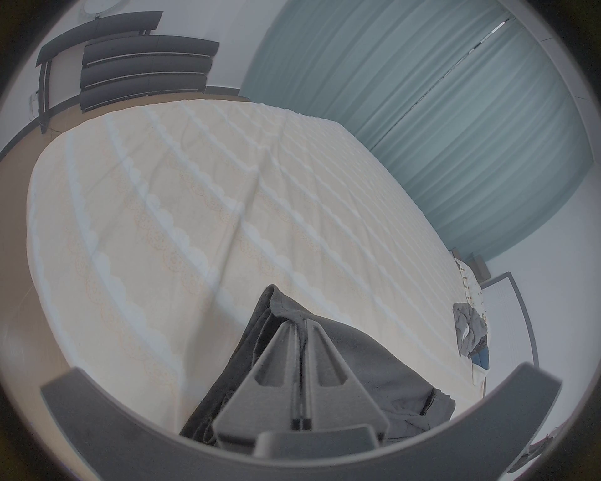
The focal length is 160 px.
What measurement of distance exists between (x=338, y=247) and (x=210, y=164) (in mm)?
242

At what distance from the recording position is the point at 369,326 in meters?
0.22

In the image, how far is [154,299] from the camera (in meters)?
0.10

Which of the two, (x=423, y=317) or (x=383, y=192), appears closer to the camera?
(x=423, y=317)

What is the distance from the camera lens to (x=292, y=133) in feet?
1.39

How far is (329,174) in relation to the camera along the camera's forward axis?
0.40 m

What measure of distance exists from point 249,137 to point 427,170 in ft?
4.88

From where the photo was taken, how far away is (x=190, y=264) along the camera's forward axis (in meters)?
0.14

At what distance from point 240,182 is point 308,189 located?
13.4cm

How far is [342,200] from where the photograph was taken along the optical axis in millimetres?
358

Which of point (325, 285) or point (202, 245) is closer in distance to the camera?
point (202, 245)

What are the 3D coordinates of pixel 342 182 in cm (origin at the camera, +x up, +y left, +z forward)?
(15.8, -11.6, 41.6)

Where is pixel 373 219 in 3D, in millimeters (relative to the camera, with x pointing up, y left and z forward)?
(56, -194, 402)

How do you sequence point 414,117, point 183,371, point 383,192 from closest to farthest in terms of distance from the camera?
1. point 183,371
2. point 383,192
3. point 414,117

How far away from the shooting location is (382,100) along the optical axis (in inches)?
38.48

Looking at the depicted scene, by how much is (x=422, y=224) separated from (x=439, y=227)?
85.2 centimetres

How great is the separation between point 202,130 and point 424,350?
65.0 centimetres

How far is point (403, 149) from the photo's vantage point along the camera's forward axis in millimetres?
1114

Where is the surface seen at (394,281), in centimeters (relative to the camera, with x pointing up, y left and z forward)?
(-9.0, -20.8, 31.7)

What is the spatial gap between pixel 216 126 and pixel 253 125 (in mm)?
109

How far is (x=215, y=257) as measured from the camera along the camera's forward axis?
0.15 meters

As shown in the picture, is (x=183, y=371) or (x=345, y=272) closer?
(x=183, y=371)

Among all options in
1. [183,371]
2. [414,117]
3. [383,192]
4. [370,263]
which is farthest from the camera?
[414,117]
